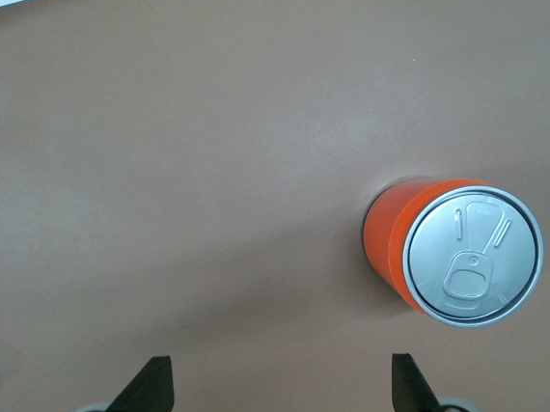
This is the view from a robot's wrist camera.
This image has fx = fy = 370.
Prompt: Advance the TCP 0.5 meters along its approach direction: would it remain short of the grey pull-tab lid located at (472, 256)? Reply YES or NO.
Response: NO

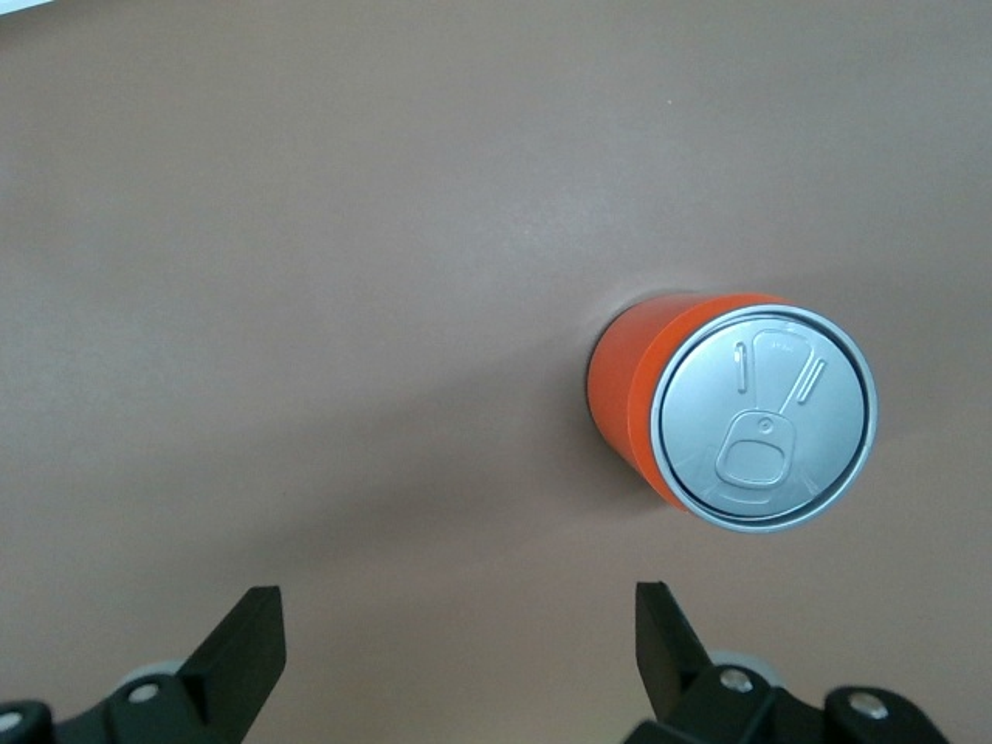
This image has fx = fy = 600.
Prompt: Advance the TCP 0.42 meters along its approach direction: would it remain short of the can located at (729, 419)? Reply YES or NO.
Response: NO

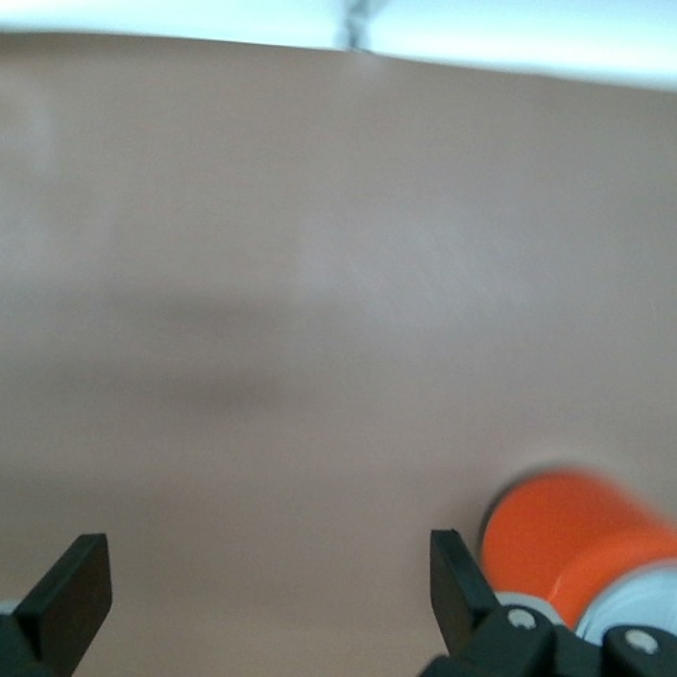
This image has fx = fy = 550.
Prompt: Advance the TCP 0.1 meters along its approach direction: would it remain short of the orange can located at (584, 543)? Reply YES or NO.
Response: YES

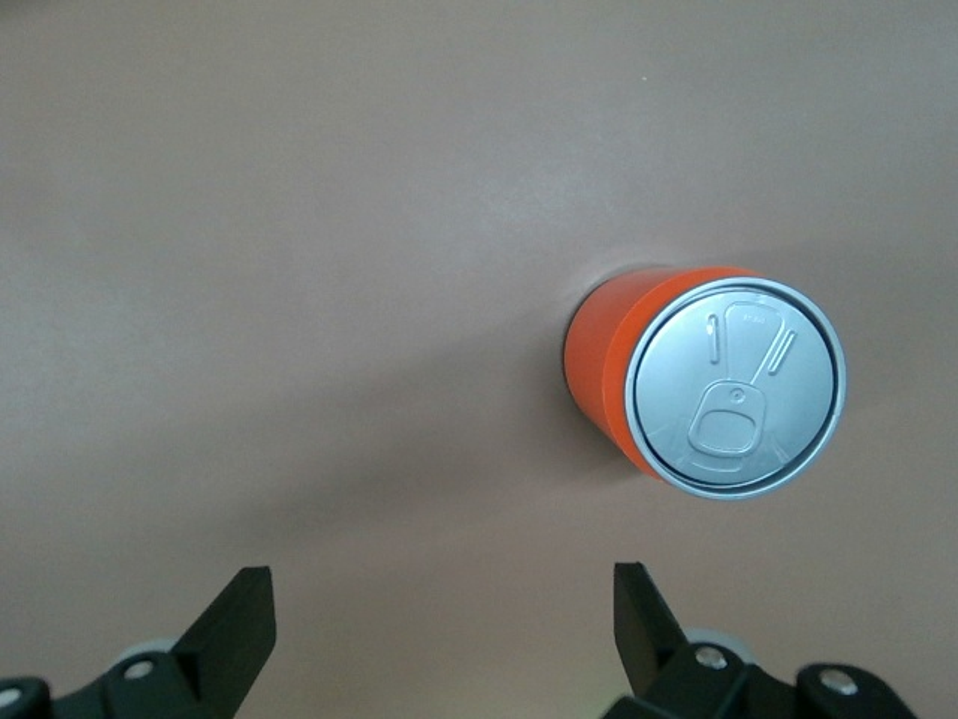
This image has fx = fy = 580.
Prompt: Advance the TCP 0.45 meters along its approach direction: would it remain short of the orange can located at (704, 390)? Reply YES or NO.
Response: NO

